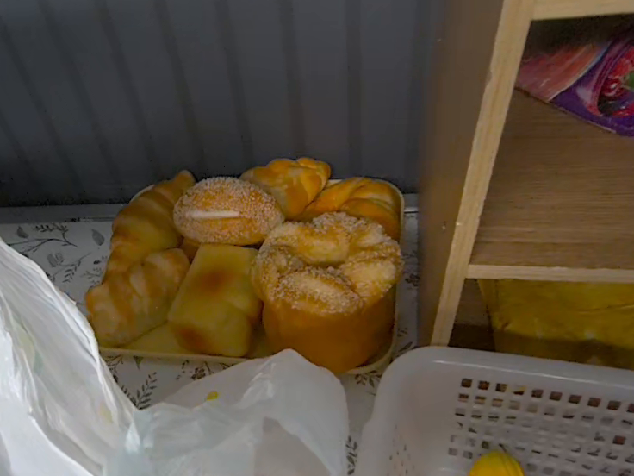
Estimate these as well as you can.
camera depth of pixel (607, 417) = 0.401 metres
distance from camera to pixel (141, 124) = 0.637 metres
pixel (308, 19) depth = 0.554 metres
